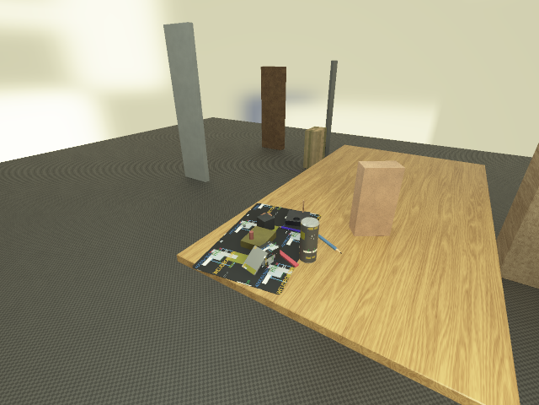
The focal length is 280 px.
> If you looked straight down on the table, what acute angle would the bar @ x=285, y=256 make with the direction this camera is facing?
Roughly 37 deg
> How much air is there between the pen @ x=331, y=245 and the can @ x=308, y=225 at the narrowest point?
Roughly 7.2 centimeters
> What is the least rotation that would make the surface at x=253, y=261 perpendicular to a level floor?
Roughly 49 deg
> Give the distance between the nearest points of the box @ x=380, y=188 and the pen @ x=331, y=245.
Roughly 10.6 centimeters
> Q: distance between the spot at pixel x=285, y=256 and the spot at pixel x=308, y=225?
Roughly 14.2 centimeters
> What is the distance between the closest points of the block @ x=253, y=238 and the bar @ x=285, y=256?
Roughly 2.7 centimeters
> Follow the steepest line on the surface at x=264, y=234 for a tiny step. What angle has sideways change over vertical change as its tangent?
Roughly 90 deg
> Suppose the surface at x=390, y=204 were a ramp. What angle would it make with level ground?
Roughly 90 deg
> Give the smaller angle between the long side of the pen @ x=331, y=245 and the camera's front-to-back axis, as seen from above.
Roughly 29 deg
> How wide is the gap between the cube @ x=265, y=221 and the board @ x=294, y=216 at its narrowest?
Roughly 4.9 centimeters
